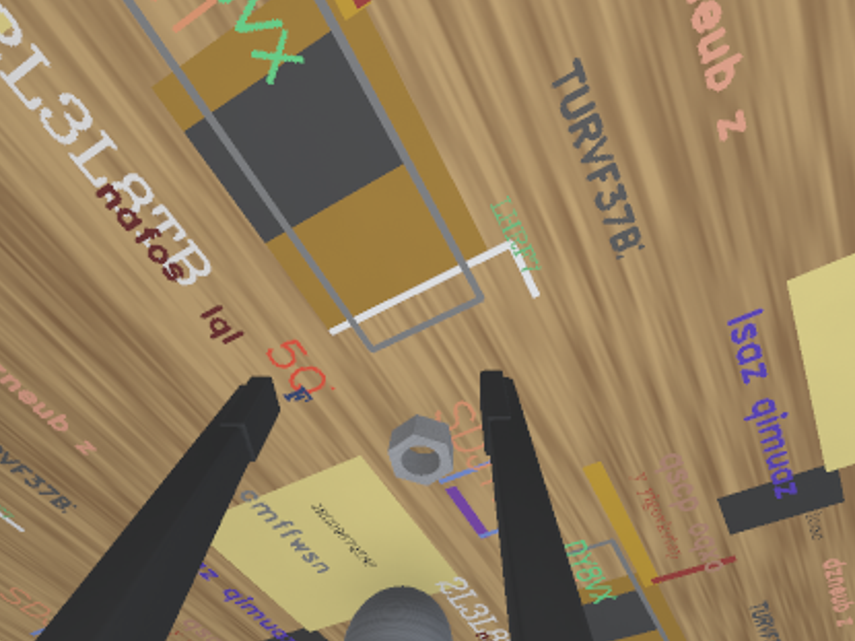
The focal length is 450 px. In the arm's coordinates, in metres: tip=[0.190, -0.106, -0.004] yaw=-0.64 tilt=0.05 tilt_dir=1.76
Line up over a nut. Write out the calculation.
Nut: at (415, 460)
Spot straight below the gripper: (408, 288)
Gap right in the picture ≈ -0.002 m
Gap up in the picture ≈ -0.081 m
Picture right, in the arm's axes = (cos(yaw), sin(yaw)) = (cos(-0.64), sin(-0.64)) = (0.802, -0.597)
Picture up, in the arm's axes = (-sin(yaw), cos(yaw)) = (0.597, 0.802)
Move = gap right × picture right + gap up × picture up = -0.002 × (0.802, -0.597) + (-0.081) × (0.597, 0.802) = (-0.050, -0.064) m
Goal = tip + move = (0.190, -0.106) + (-0.050, -0.064) = (0.140, -0.170) m
Length of the move = √((-0.050)² + (-0.064)²) = 0.081 m
Lined up before moving (within 0.02 m)? 0.081 ≥ 0.02, so no
